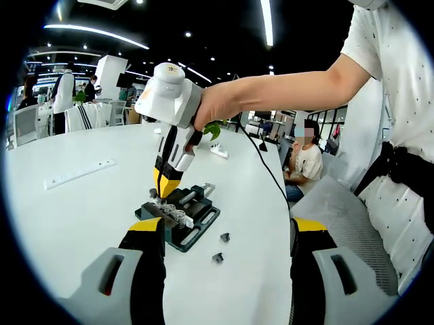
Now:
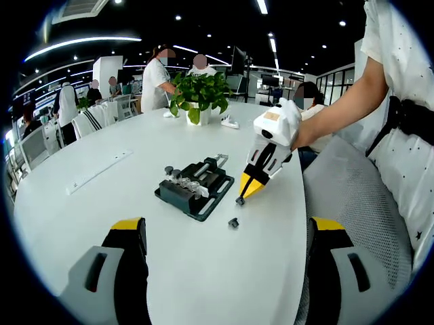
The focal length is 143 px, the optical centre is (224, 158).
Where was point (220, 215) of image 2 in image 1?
[203, 248]
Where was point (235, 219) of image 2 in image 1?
[220, 254]
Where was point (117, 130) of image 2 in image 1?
[106, 135]
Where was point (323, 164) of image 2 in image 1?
[311, 202]
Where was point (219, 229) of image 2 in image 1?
[202, 262]
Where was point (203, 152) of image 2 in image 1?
[190, 178]
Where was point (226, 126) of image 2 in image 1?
[216, 154]
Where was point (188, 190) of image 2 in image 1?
[172, 218]
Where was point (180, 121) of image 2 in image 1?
hidden
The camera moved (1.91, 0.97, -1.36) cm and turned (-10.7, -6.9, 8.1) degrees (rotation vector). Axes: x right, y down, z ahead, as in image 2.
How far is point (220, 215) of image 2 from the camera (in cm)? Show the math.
In image 1: (203, 248)
Lens distortion: too large to triangulate
Estimated depth: about 26.4 cm
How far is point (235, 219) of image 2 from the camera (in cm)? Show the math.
In image 1: (220, 254)
Lens distortion: too large to triangulate
Estimated depth: about 24.1 cm
